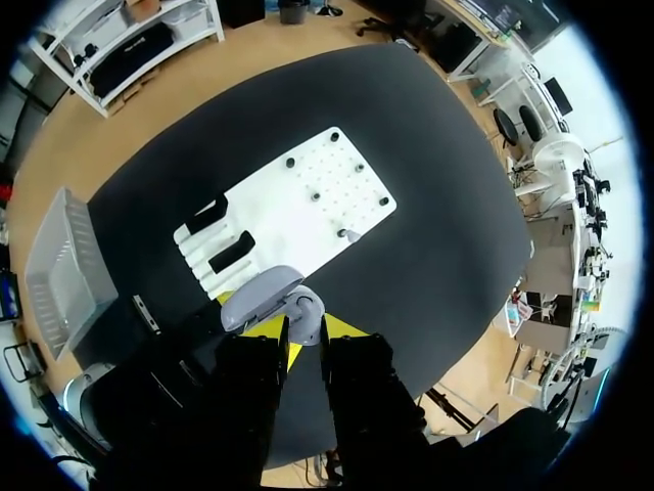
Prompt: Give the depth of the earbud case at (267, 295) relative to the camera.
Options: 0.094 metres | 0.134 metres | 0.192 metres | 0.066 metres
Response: 0.094 metres

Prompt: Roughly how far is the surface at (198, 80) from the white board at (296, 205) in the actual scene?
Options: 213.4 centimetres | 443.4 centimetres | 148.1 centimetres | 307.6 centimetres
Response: 148.1 centimetres

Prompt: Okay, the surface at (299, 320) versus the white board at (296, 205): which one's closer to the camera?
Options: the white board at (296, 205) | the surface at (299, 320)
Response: the surface at (299, 320)

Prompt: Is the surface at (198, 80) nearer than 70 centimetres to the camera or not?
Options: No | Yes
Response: No

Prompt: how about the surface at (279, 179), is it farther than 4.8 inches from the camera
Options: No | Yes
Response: Yes

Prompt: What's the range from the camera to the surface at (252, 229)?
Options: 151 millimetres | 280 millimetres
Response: 280 millimetres

